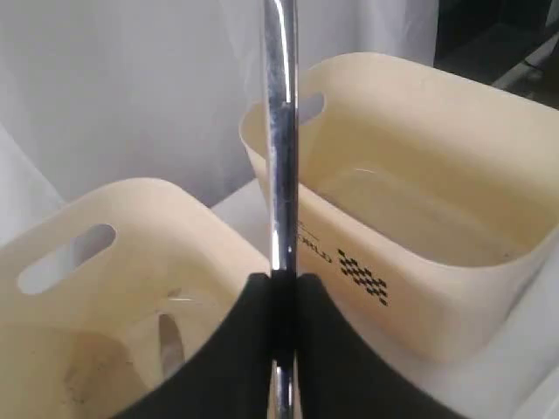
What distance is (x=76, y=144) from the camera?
0.42 metres

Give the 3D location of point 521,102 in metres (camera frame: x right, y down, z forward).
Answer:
(0.186, -0.067, 0.331)

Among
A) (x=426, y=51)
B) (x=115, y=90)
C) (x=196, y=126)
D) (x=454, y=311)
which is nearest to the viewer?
(x=454, y=311)

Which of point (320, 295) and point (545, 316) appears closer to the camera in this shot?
point (320, 295)

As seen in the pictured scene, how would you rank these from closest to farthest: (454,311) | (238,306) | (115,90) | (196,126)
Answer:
(238,306) < (454,311) < (115,90) < (196,126)

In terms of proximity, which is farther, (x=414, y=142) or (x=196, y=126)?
(x=196, y=126)

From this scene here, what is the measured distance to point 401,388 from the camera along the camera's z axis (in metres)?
0.07

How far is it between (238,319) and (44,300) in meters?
0.30

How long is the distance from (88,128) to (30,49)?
87mm

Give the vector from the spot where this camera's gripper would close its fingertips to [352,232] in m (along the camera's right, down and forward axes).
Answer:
(0.048, -0.003, 0.169)

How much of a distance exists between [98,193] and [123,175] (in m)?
0.14

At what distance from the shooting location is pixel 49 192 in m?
0.42

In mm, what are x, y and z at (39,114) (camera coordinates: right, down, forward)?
(-210, -66, 382)

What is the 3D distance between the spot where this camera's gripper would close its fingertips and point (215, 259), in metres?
0.23

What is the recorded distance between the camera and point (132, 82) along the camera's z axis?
0.42m

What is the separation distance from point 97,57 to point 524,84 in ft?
5.93

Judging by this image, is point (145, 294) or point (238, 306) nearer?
point (238, 306)

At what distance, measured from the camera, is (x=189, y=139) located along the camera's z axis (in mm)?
505

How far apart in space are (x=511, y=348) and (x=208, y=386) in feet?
1.16

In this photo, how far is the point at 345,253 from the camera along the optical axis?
32.4cm

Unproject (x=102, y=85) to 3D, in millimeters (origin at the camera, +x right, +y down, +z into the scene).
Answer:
(-165, -98, 407)

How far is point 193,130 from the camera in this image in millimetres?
503

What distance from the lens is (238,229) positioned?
0.48 meters

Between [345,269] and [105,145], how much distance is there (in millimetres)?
270

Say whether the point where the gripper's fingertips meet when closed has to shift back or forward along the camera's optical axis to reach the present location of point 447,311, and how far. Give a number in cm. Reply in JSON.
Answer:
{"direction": "forward", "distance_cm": 15.5}

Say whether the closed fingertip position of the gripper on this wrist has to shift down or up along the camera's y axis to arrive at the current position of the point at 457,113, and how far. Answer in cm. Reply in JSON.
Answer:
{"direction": "up", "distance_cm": 9.9}

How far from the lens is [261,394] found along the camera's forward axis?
6.7cm
